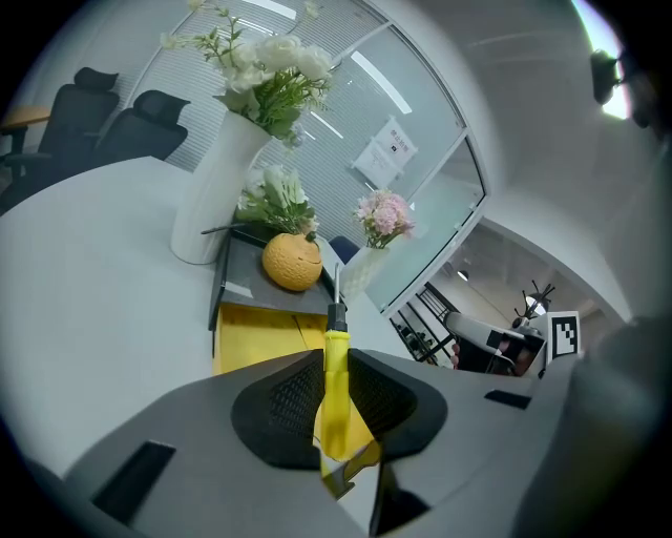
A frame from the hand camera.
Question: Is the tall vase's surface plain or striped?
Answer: Plain

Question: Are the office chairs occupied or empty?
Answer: The office chairs are empty.

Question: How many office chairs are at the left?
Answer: Two chairs

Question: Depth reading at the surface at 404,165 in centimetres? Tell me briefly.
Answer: Roughly 104.3 centimetres.

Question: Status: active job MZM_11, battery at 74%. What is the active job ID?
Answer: MZM_11

